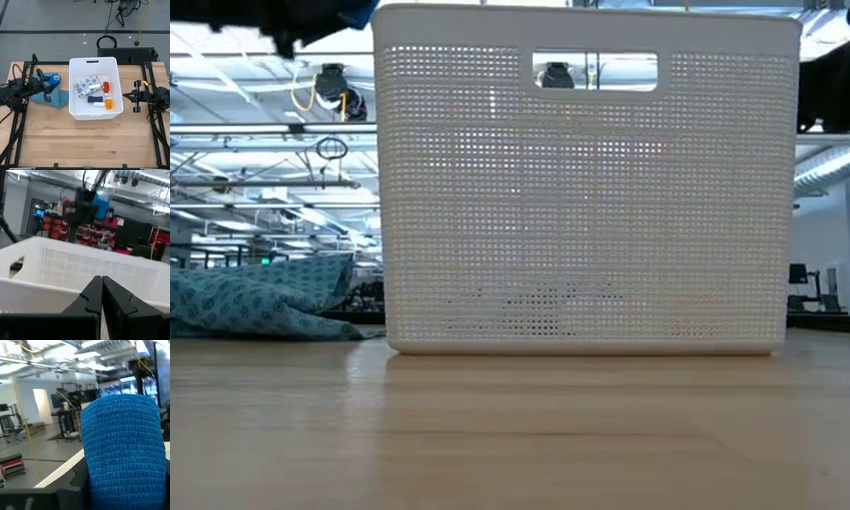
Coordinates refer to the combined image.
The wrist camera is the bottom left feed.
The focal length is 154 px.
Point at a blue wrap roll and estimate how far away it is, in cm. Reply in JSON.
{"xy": [123, 449], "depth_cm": 6.8}
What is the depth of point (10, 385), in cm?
498.6
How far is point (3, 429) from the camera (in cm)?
506.1
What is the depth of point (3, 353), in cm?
342.0
